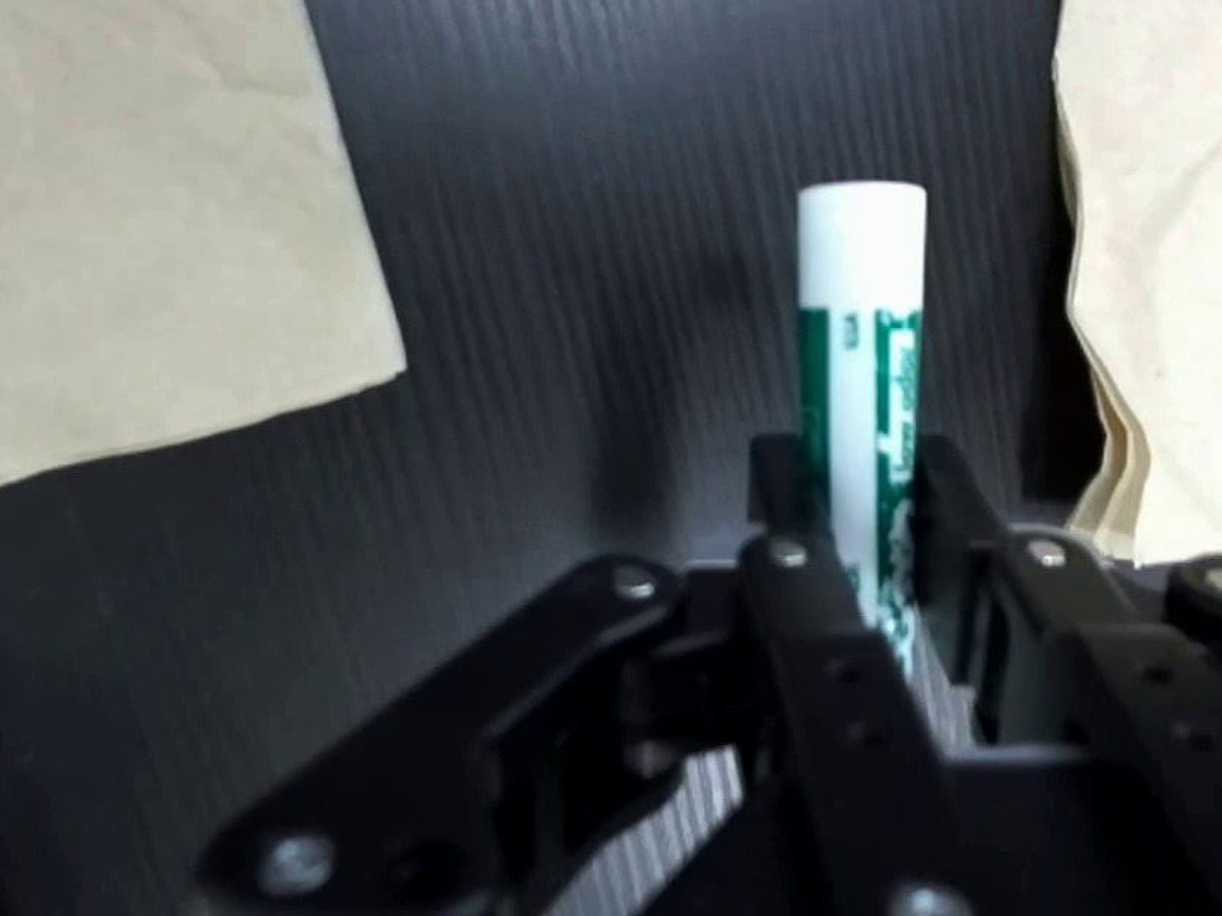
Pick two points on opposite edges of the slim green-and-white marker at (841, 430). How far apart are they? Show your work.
Actual span: about 1.7 cm
Edges: (800, 430), (916, 430)
Span in the image = 916 - 800 = 116 px
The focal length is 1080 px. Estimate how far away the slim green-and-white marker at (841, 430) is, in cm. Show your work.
Distance from the camera = focal length * actual span / span in the image = 1080 * 1.7 / 116 = 15.8 cm
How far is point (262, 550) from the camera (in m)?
0.204
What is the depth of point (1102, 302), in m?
0.225
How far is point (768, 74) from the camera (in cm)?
20.3
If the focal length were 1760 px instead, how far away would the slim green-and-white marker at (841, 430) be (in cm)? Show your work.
Distance from the camera = focal length * actual span / span in the image = 1760 * 1.7 / 116 = 25.8 cm
